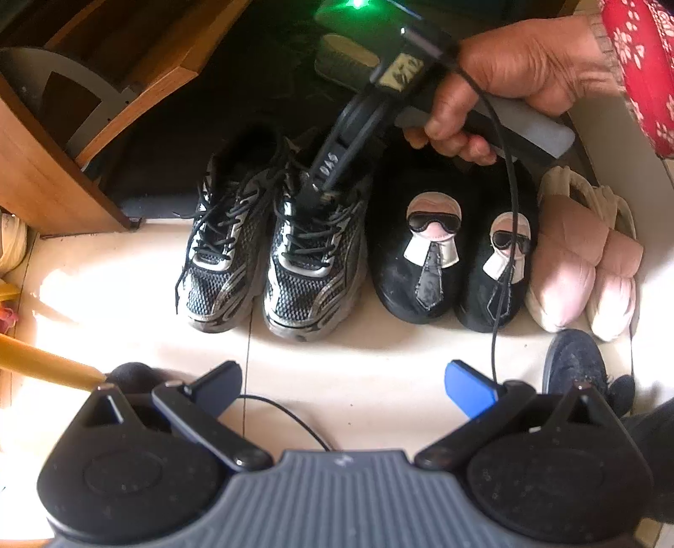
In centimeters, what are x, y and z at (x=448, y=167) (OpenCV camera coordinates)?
(11.5, -13.6, 31.5)

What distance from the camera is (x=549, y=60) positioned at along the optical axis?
0.392 ft

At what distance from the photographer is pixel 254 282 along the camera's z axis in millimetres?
317

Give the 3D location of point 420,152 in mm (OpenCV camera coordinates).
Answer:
(85, -153, 318)

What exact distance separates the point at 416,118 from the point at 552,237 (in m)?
0.274

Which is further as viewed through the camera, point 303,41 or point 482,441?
point 303,41

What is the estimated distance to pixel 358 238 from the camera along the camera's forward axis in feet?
1.034

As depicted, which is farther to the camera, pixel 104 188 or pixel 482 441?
pixel 104 188

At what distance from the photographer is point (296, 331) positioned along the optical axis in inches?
11.95

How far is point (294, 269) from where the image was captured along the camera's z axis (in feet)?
0.982

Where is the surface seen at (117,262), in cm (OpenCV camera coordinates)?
(-30.7, -3.8, 34.5)

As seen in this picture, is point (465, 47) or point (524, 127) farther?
point (524, 127)

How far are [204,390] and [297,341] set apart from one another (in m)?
0.236

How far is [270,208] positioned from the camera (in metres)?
0.300

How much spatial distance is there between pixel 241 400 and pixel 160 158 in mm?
367

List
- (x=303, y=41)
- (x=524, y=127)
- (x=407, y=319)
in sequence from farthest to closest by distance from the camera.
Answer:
(x=303, y=41), (x=407, y=319), (x=524, y=127)

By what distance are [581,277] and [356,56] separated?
44.4 centimetres

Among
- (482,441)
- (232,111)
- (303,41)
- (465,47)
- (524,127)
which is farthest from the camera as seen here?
(303,41)

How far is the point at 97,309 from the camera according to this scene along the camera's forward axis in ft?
1.072

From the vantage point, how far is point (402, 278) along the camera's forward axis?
0.312 meters

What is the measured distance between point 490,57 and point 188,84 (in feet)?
1.766

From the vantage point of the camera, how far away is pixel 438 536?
38 mm

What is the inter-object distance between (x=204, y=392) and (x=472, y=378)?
99mm
